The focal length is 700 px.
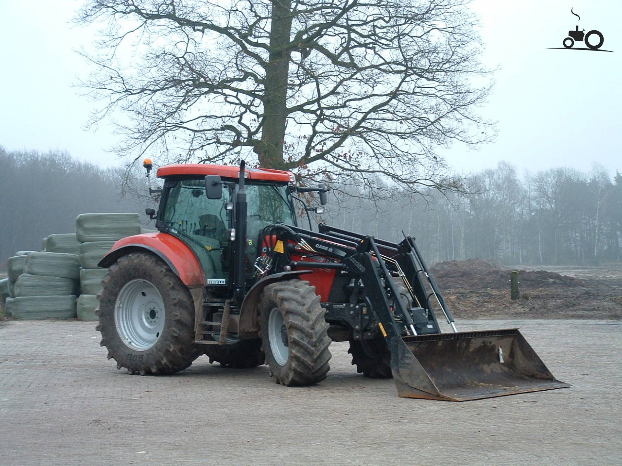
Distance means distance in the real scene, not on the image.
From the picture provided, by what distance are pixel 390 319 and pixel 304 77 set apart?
12.5 m

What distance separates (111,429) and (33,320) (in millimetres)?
12968

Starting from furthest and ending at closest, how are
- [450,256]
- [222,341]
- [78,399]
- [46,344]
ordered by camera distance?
[450,256]
[46,344]
[222,341]
[78,399]

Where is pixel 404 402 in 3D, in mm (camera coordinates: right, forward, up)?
(905, 6785, -1645)

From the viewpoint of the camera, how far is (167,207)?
9.43 m

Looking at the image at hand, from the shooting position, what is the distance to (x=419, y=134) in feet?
63.9

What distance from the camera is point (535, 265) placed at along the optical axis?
58.9m

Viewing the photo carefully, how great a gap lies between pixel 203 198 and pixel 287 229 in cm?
130

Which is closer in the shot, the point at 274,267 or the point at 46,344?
the point at 274,267

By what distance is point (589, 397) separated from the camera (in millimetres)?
6938

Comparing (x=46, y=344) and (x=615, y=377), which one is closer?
(x=615, y=377)

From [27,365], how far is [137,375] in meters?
1.84

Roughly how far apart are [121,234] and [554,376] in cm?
1209

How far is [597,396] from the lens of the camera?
7016 mm

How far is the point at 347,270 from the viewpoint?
26.2 feet

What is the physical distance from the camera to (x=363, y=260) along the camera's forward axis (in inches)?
304

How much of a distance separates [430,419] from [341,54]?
15183mm

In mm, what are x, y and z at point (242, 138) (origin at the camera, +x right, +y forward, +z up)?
(-1889, 19344, 2616)

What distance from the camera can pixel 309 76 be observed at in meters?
18.6

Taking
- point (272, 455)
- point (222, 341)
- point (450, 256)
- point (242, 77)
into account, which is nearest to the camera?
point (272, 455)

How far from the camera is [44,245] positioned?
2014 cm

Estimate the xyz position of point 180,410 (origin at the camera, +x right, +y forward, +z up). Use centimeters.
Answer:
(-122, 649, -165)

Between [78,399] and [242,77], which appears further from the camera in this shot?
[242,77]
